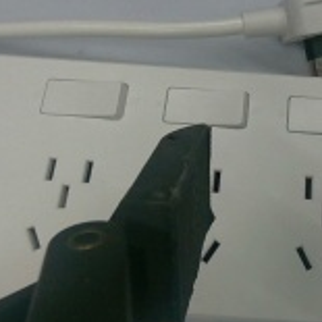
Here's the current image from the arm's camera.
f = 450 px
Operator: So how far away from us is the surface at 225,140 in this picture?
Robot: approx. 15.8 cm
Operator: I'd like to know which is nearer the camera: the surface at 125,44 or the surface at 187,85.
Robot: the surface at 187,85
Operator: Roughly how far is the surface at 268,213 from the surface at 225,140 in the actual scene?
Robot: approx. 3.0 cm
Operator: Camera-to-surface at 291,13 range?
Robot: approx. 16.1 cm
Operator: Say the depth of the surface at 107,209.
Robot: approx. 16.0 cm
